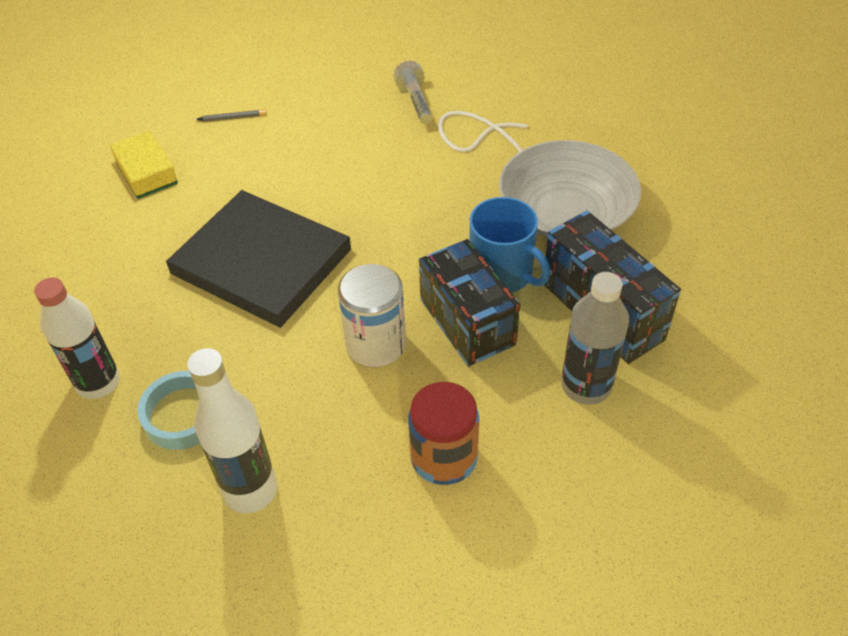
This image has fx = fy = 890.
<question>Estimate the camera's range to the bottle seen at [595, 341]. Use cm. A rough figure will do.</question>
<answer>Around 94 cm.</answer>
<question>Compare the depth of the spot at [645, 331] and the jar seen at [444, 433]. Which is farther?</question>
<answer>The spot at [645, 331].</answer>
<question>Camera distance of the box seen at [260, 257]? Use cm. A rough figure will do.</question>
<answer>Around 115 cm.</answer>
<question>From the camera's viewpoint, is the spot at [411, 88] closer in than the spot at [488, 245]? (yes/no)</question>
<answer>No.</answer>
